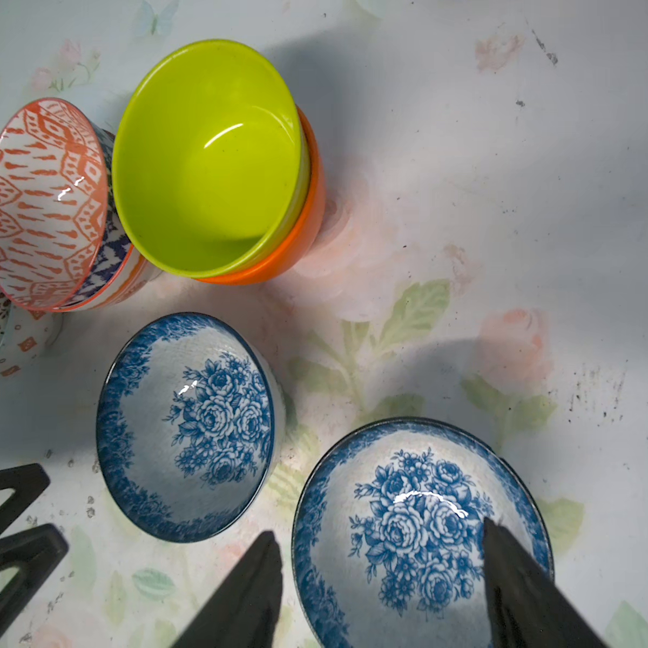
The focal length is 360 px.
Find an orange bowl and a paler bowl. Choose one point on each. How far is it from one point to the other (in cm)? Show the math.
Orange bowl: pixel (298, 241), depth ≈ 20.1 cm
Paler bowl: pixel (406, 487), depth ≈ 21.4 cm
Difference in the image plane ≈ 14.5 cm
Depth difference = 21.4 - 20.1 = 1.3 cm
Distance = √(difference in the image plane² + depth difference²) = √(14.5² + 1.3²) = 14.6 cm
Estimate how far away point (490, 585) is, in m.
0.09
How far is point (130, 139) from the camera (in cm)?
20.0
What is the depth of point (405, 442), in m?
0.20
